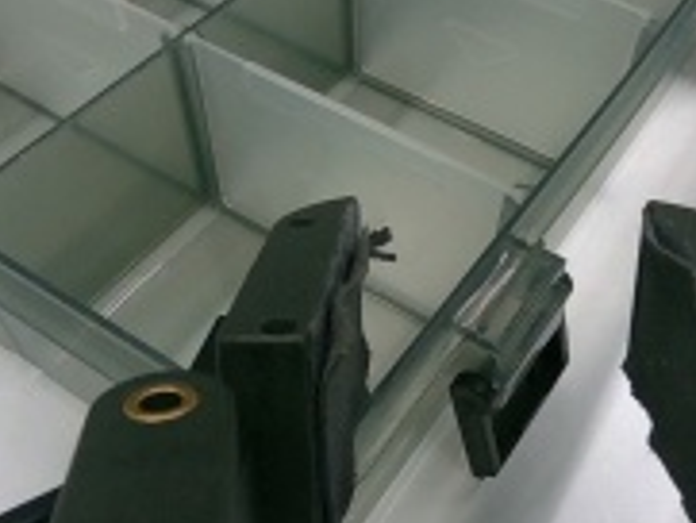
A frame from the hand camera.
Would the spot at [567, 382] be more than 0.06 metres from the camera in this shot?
Yes.
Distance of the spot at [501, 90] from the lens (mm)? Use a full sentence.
Looking through the camera, the spot at [501, 90] is about 172 millimetres away.
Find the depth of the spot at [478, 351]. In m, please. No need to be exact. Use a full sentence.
Looking through the camera, the spot at [478, 351] is about 0.11 metres away.
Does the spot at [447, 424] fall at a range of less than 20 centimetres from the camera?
Yes.
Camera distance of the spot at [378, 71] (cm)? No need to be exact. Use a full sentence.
Relative to the camera, the spot at [378, 71] sits at a depth of 19 centimetres.
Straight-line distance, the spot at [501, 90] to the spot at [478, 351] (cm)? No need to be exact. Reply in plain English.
Straight-line distance, the spot at [501, 90] to the spot at [478, 351]: 8 centimetres.
